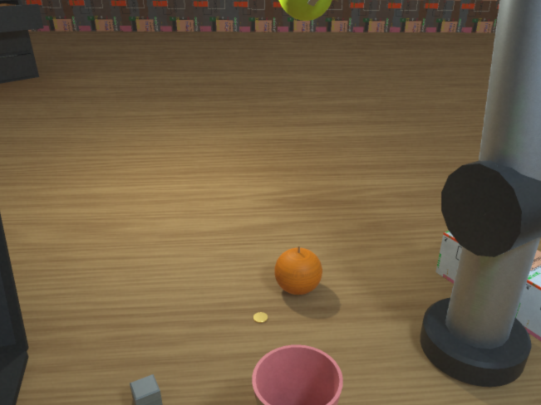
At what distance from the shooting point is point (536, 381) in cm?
49.8

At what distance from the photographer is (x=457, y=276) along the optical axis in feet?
1.629

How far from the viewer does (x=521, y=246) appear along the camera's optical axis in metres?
0.434

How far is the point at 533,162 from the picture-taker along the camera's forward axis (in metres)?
0.400

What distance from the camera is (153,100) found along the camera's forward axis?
58.37 inches

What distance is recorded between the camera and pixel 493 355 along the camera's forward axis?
0.486 metres

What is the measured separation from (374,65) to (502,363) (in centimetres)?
166.9

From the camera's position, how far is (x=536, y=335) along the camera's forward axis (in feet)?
1.817

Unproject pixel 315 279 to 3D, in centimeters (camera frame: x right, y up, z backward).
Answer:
(5.8, -10.0, -61.0)

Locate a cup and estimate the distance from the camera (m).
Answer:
(297, 392), 0.444 m

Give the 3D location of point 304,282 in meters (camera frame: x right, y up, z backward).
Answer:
(0.044, -0.103, -0.604)

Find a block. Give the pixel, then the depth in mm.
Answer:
(145,394), 464 mm

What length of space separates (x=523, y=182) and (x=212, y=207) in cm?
56.2

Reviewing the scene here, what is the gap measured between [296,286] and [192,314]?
137 mm

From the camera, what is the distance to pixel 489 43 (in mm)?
2469
